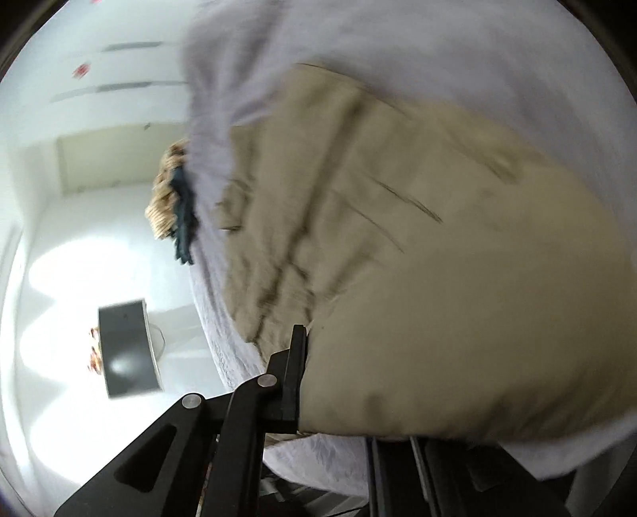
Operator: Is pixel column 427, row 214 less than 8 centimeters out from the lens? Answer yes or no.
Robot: No
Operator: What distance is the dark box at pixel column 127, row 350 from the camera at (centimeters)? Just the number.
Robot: 128.6
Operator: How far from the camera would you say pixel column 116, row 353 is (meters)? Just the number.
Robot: 1.226
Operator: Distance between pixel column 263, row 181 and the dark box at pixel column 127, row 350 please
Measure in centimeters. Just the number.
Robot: 167.5
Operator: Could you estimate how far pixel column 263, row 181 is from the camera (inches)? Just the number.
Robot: 13.9
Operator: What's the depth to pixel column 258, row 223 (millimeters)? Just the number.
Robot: 382
